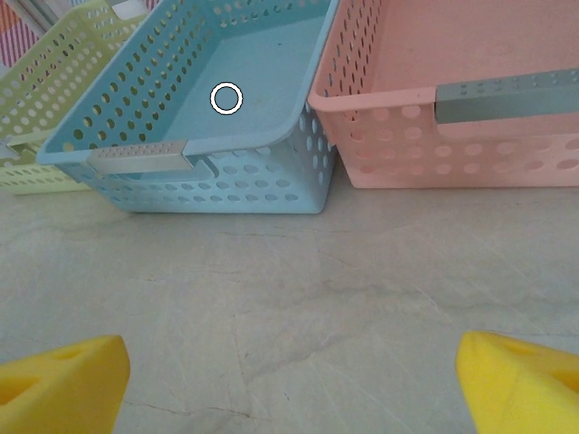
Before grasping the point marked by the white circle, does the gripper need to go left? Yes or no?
yes

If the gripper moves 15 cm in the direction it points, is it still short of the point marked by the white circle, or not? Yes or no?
yes

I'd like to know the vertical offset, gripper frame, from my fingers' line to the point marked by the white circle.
2.1 cm up

